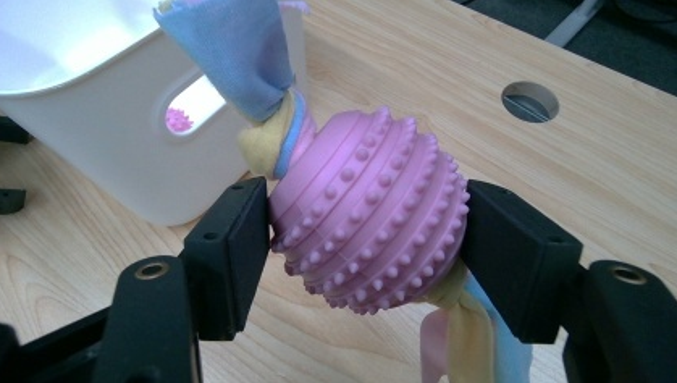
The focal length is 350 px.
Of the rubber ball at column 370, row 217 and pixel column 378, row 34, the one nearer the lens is the rubber ball at column 370, row 217.
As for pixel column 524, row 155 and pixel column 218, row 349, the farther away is pixel column 524, row 155.
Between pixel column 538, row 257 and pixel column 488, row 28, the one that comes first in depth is pixel column 538, row 257.
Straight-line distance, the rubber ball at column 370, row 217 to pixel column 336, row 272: 1.6 centimeters.
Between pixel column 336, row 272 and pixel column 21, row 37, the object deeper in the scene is pixel column 21, row 37.
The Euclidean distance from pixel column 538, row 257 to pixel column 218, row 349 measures 20.9 centimeters.
